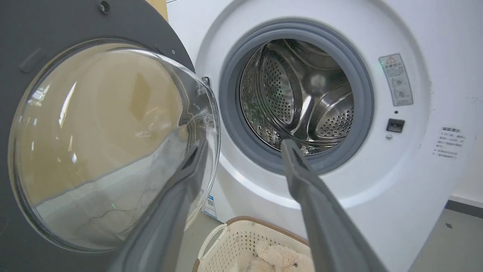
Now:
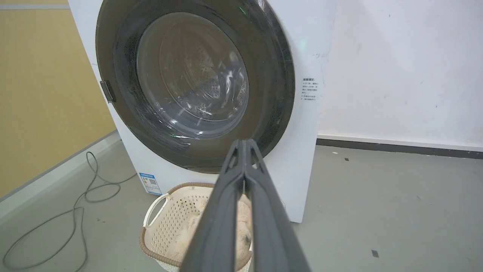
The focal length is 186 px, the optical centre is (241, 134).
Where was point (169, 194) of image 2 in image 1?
[227, 225]
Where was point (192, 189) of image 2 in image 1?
[251, 224]
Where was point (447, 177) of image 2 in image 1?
out of view
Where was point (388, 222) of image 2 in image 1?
out of view
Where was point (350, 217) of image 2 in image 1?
out of view
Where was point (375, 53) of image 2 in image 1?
out of view
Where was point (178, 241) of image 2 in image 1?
out of view
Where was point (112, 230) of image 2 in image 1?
hidden
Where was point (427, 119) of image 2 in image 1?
out of view
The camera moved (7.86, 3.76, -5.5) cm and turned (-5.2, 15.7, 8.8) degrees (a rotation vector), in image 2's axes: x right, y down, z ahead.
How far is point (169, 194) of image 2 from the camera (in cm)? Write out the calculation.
In image 1: (227, 225)
Lens distortion: small
Without the rotation = (227, 225) rotated by (5.2, -15.7, -8.8) degrees = (189, 214)
Shift in x = 189 - 169 = 20 px
Pixels from centre = 189 - 241 = -52 px
Depth = (focal length * move right - pixels from centre * move ahead) / shift = (186 * 7.86 - (-52) * (-5.5)) / 20 = (1461.96 - 286) / 20 = 1175.96 / 20 = 58.8 cm
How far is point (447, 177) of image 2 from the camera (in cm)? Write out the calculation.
In image 1: out of view, so can't triangulate
Depth ≈ 73.5 cm
